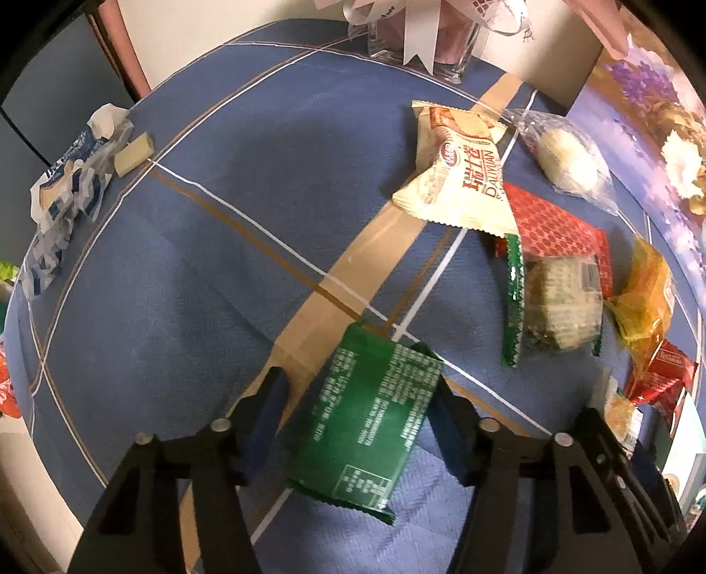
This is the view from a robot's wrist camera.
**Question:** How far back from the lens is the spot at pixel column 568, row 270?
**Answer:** The spot at pixel column 568, row 270 sits about 0.108 m away.

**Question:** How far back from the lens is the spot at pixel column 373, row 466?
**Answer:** The spot at pixel column 373, row 466 sits about 0.089 m away.

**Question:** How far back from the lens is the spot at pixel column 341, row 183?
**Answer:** The spot at pixel column 341, row 183 sits about 0.151 m away.

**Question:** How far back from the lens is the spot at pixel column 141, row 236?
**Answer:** The spot at pixel column 141, row 236 sits about 0.143 m away.

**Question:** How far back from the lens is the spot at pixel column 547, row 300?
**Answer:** The spot at pixel column 547, row 300 sits about 0.108 m away.

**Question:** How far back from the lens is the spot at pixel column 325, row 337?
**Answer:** The spot at pixel column 325, row 337 sits about 0.126 m away.

